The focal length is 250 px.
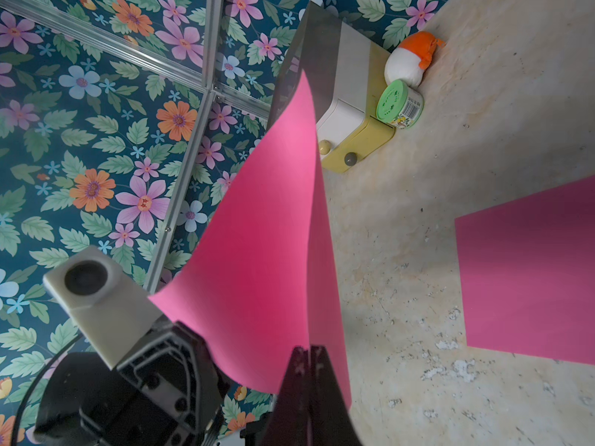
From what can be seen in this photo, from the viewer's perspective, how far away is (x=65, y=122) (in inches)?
24.02

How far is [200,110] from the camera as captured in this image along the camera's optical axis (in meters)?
0.722

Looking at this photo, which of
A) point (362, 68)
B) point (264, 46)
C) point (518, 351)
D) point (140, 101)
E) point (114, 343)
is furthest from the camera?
point (140, 101)

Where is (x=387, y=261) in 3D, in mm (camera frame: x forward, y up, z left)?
(425, -61, -155)

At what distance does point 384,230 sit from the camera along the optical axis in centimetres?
45.0

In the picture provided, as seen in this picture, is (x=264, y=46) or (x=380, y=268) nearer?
(x=380, y=268)

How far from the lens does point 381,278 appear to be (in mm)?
430

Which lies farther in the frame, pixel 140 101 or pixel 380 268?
pixel 140 101

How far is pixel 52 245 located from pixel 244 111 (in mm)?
591

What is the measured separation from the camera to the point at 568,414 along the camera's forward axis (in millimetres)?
200

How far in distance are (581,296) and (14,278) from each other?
923mm

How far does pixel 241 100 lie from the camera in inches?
30.88

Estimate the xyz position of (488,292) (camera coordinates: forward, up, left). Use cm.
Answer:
(27.2, -7.1, -21.0)

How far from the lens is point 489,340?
26.2 cm

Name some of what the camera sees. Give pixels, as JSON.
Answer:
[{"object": "paper", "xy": [262, 232]}]

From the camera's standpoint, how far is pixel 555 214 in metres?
0.232

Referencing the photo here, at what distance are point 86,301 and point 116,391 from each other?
57 mm

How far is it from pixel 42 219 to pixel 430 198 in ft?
2.664
